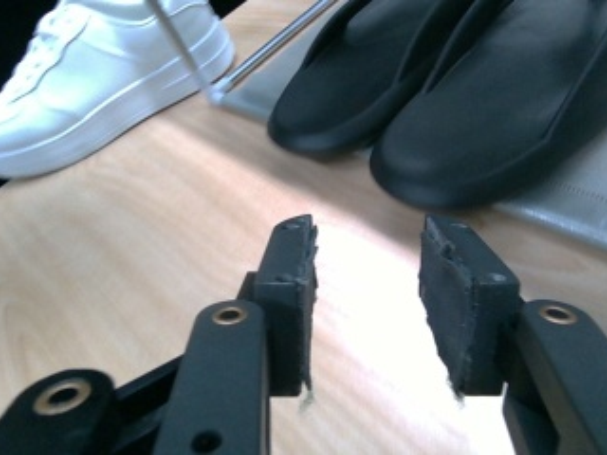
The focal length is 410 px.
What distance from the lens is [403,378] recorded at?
18.3cm

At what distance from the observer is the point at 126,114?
0.403 metres

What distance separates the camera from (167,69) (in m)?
0.391

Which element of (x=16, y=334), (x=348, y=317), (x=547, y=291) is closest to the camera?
(x=547, y=291)

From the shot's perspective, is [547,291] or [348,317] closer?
[547,291]

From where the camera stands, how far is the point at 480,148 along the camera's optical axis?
0.655 ft

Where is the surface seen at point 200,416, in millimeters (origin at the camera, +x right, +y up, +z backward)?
(-13, -23, -51)

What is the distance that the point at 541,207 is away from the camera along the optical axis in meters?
0.202

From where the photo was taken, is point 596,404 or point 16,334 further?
point 16,334

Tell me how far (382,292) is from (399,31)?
0.191m

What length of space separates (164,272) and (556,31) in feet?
0.930

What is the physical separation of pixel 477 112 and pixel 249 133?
0.187 m

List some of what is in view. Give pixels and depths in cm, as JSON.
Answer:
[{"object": "slippers", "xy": [503, 93], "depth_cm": 21.6}]

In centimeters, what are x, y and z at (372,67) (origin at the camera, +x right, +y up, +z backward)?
(4.7, 10.7, -27.2)

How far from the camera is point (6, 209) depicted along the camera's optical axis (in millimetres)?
405

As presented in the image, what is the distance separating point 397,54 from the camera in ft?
0.892

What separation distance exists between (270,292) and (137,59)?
37.6 centimetres

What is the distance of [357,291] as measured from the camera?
21.9 centimetres
